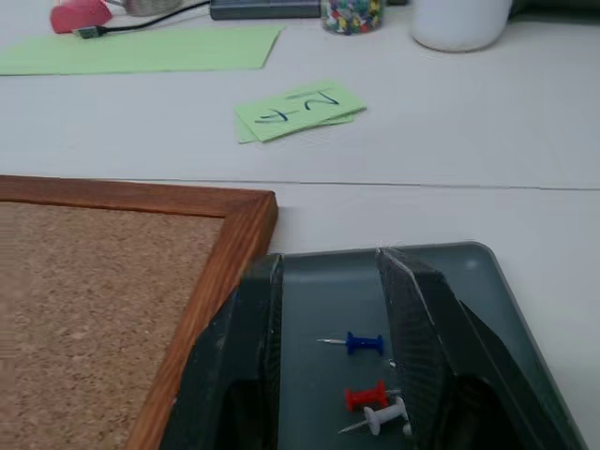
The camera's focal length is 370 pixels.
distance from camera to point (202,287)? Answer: 14.2 centimeters.
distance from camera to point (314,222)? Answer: 17.9 centimeters.
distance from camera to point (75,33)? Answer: 39.9 centimeters.
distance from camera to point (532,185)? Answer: 18.6 centimeters.
